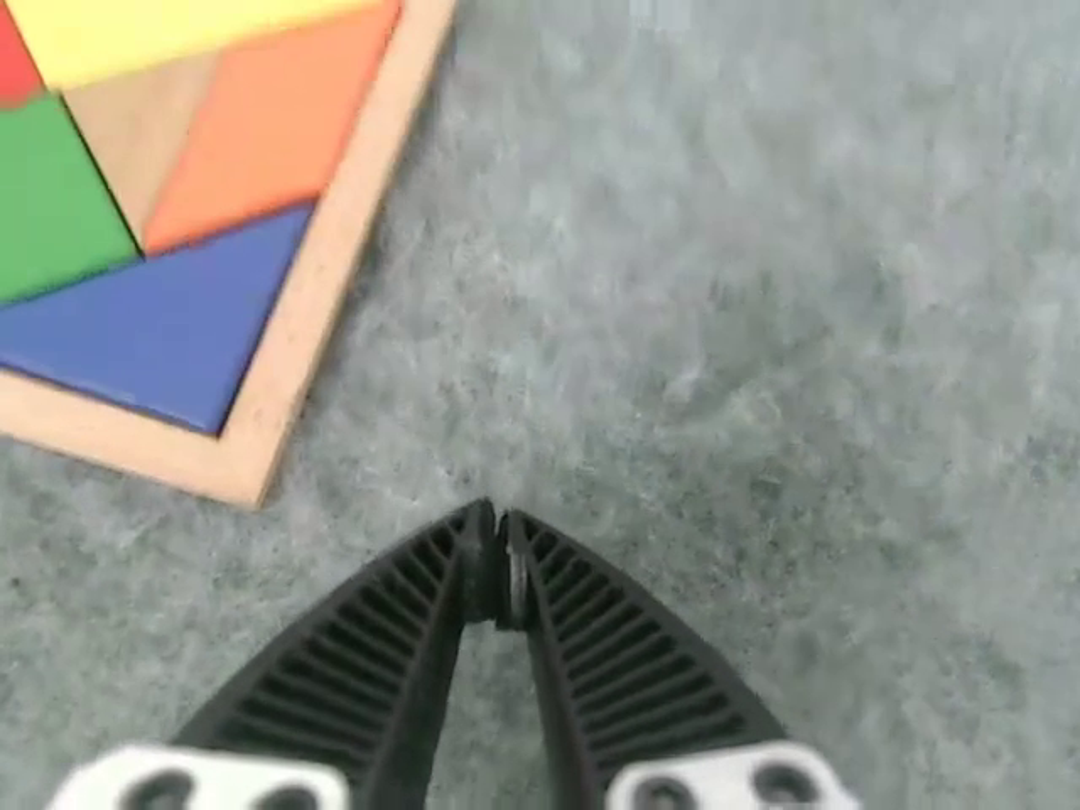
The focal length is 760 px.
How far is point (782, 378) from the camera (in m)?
0.173
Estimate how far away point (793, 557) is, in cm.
16.5
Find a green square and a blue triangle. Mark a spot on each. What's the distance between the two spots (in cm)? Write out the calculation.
Green square: at (64, 232), depth: about 13.5 cm
Blue triangle: at (156, 336), depth: about 13.6 cm
Difference in the image plane: about 2.4 cm
Depth difference = 13.6 - 13.5 = 0.1 cm
Distance = sqrt(difference in the image plane^2 + depth difference^2) = sqrt(2.4^2 + 0.1^2) = 2.4 cm
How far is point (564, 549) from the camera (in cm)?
11.6
